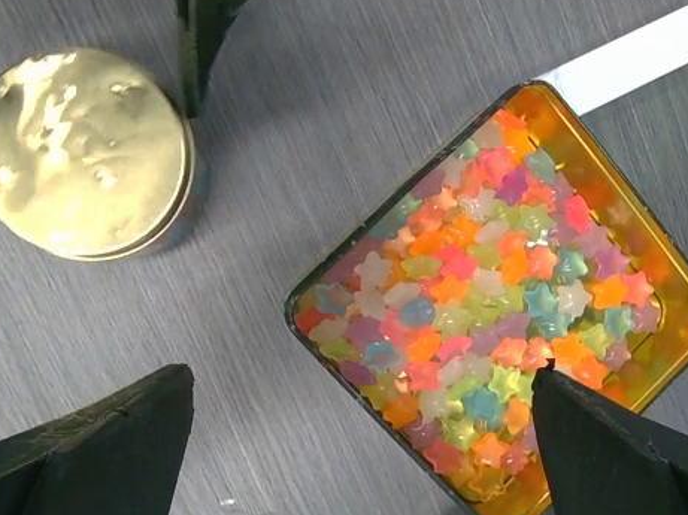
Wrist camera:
The real width of the gold lid is roughly 8.1 centimetres.
Measured from the camera, the gold lid is 22.8 centimetres away.
